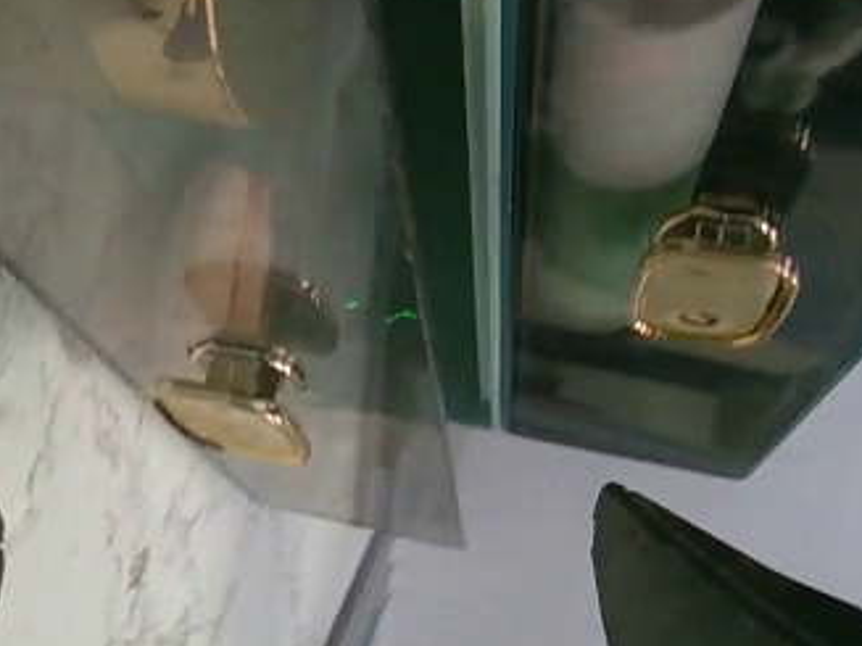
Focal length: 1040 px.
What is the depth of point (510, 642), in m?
0.791
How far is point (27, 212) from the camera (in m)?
0.179
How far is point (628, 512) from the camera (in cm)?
13.5
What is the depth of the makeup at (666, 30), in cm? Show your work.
True size ≈ 2.6 cm
Edges: (557, 15), (748, 42)
Size in pixels = √((748 - 557)² + (42 - 15)²) = 193 px
Distance = focal length × true size / size in pixels = 1040 × 2.6 / 193 = 14.0 cm
